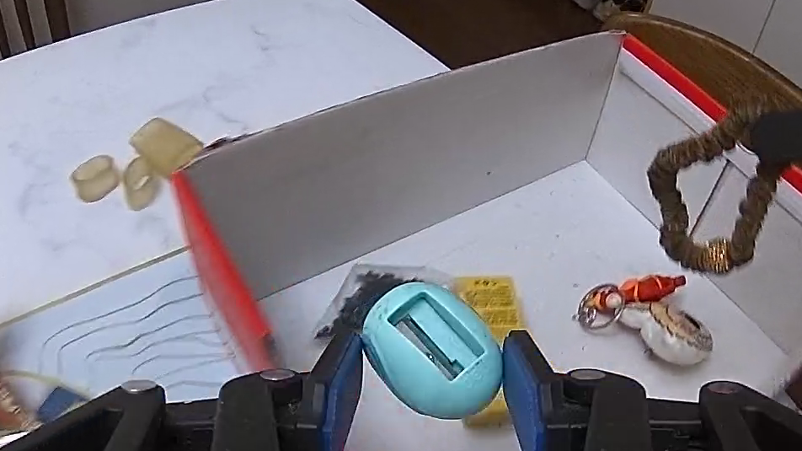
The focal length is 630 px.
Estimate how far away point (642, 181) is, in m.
0.40
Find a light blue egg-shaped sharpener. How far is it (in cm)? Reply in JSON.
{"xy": [426, 341], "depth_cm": 14.6}
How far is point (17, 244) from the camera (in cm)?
33.6
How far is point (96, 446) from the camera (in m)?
0.08
